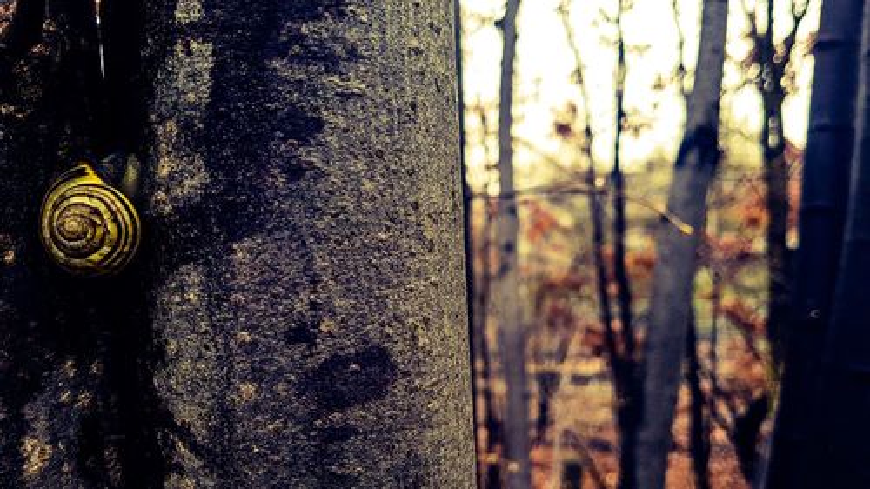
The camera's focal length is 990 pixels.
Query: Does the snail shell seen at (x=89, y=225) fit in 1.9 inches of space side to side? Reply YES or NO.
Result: YES
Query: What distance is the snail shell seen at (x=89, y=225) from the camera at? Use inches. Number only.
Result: 7.3
